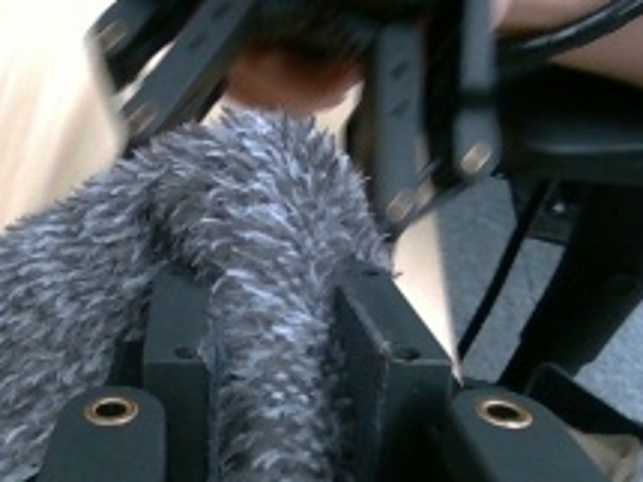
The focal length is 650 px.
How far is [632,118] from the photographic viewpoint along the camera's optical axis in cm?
34.4

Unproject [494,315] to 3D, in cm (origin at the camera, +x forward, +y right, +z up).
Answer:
(125.9, 31.0, -13.9)

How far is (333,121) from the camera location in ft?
1.197

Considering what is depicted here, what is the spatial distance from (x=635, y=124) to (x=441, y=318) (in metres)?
0.139

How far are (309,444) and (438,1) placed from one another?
0.127 meters

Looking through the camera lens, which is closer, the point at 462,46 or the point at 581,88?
the point at 462,46

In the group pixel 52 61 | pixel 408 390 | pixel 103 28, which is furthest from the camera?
pixel 52 61

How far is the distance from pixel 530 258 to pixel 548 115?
111.0 centimetres

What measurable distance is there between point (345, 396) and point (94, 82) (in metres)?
0.288

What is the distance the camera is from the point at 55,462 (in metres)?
0.058

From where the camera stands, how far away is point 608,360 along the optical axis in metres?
1.269

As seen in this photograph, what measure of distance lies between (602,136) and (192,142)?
0.887 feet

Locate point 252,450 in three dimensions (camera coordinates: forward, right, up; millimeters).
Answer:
(81, -9, -27)

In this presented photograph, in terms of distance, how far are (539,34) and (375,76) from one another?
0.500ft

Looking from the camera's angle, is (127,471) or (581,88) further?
(581,88)

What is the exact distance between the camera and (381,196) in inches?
6.09

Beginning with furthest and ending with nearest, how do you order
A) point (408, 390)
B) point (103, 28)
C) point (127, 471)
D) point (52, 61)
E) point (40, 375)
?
point (52, 61) → point (103, 28) → point (40, 375) → point (408, 390) → point (127, 471)

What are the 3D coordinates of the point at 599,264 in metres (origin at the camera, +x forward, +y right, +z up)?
(0.468, 0.181, -0.017)

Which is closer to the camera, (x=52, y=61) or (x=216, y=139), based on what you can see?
(x=216, y=139)

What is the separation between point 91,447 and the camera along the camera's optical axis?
6.1 cm

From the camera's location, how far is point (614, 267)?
46.7 cm

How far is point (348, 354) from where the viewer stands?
3.55 inches

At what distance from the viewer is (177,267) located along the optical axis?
0.099 m
